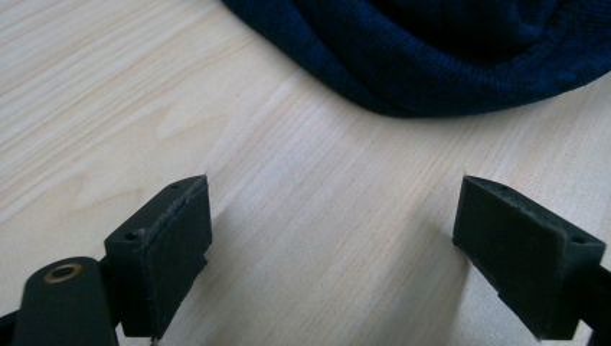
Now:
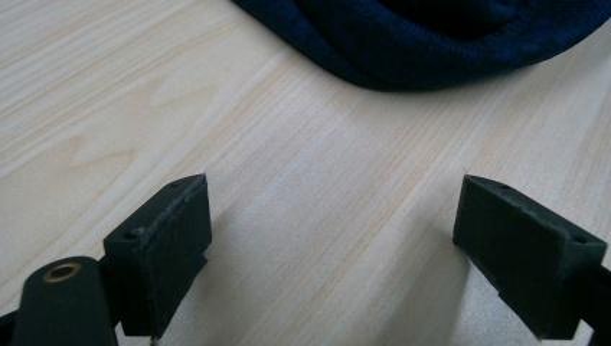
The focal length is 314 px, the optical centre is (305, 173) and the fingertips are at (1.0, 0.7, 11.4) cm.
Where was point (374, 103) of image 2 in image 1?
[396, 131]
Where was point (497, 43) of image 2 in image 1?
[530, 71]
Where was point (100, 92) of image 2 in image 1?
[102, 124]
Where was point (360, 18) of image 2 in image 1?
[384, 45]
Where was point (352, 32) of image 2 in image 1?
[372, 58]
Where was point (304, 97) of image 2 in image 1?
[321, 125]
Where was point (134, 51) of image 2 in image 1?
[137, 76]
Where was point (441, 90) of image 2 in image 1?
[466, 117]
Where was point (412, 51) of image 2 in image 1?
[439, 80]
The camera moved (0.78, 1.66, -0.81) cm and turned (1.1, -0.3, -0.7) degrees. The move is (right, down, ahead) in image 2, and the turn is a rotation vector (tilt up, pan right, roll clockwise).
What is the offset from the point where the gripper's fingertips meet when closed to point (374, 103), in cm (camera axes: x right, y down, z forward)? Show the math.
Match in image 1: (396, 131)
Lens distortion: small
Without the rotation = (396, 131) rotated by (-1.1, 0.3, 0.7) degrees = (398, 138)
Disparity in y = 138 - 103 = 35 px
Pixels from centre = 138 - 173 = -35 px
Depth = (focal length × move down - pixels from centre × move ahead) / disparity = (314 × 1.66 - (-35) × (-0.81)) / 35 = (521.24 - 28.35) / 35 = 492.89 / 35 = 14.1 cm
Right of the camera = (x - centre x) × depth / focal length = (374 - 305) × 14.1 / 314 = 3.1 cm
Down from the camera = (y - centre y) × depth / focal length = (103 - 173) × 14.1 / 314 = -3.1 cm
From the fingertips = (right, down, depth) - fingertips = (3.1, -3.1, 14.1) - (1.0, 0.7, 11.4) = (2.1, -3.8, 2.7) cm
Between the fingers? no
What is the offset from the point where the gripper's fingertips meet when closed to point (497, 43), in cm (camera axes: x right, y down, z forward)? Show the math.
Match in image 1: (530, 71)
Lens distortion: small
Without the rotation = (530, 71) rotated by (-1.1, 0.3, 0.7) degrees = (532, 80)
Disparity in y = 80 - 43 = 37 px
Pixels from centre = 80 - 173 = -93 px
Depth = (focal length × move down - pixels from centre × move ahead) / disparity = (314 × 1.66 - (-93) × (-0.81)) / 37 = (521.24 - 75.33) / 37 = 445.91 / 37 = 12.1 cm
Right of the camera = (x - centre x) × depth / focal length = (497 - 305) × 12.1 / 314 = 7.4 cm
Down from the camera = (y - centre y) × depth / focal length = (43 - 173) × 12.1 / 314 = -5.0 cm
From the fingertips = (right, down, depth) - fingertips = (7.4, -5.0, 12.1) - (1.0, 0.7, 11.4) = (6.4, -5.7, 0.7) cm
Between the fingers? no
